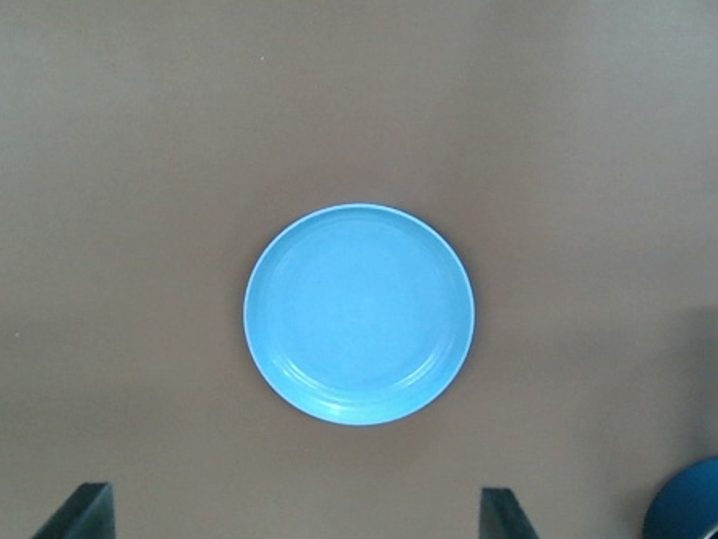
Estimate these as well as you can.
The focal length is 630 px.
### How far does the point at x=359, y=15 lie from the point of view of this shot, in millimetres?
It's 509 millimetres away.

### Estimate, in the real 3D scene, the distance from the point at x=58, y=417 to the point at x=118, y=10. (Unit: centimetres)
Around 37.2 centimetres.

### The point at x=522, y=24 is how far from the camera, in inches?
Approximately 20.1 inches.

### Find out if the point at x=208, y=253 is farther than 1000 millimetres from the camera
No.

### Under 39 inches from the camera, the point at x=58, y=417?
Yes.

